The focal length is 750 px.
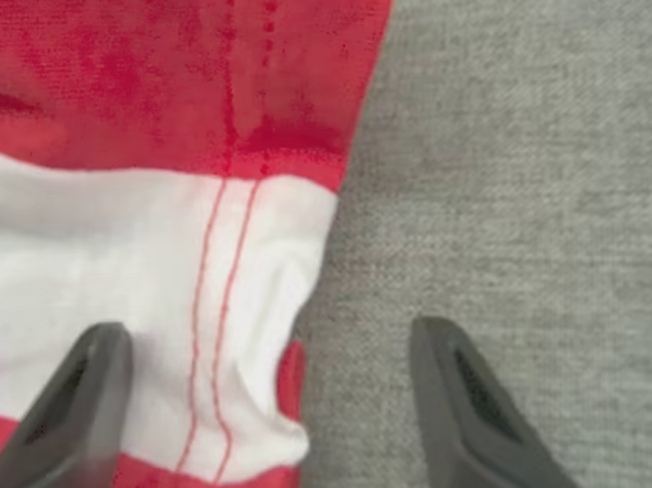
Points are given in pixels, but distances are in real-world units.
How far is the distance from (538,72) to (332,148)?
3.4 centimetres

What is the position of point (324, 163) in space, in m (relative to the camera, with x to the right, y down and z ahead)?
(0.000, -0.012, 0.112)

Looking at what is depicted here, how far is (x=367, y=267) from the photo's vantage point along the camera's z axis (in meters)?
0.11

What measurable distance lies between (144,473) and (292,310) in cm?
3.0

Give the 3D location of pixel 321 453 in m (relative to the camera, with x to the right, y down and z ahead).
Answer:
(-0.001, 0.029, 0.102)

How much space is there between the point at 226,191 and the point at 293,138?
1.3 centimetres

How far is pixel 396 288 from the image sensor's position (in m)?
0.11

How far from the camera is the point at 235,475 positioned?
0.324ft

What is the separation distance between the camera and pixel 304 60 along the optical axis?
103 mm

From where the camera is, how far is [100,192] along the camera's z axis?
0.11m

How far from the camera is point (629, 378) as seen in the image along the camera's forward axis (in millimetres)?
97

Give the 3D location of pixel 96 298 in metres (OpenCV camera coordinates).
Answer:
(-0.034, 0.008, 0.110)

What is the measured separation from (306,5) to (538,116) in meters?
0.04

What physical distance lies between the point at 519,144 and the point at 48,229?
0.07 m

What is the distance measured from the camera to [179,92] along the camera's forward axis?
106mm

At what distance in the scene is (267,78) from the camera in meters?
0.10

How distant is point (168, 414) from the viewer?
0.10m
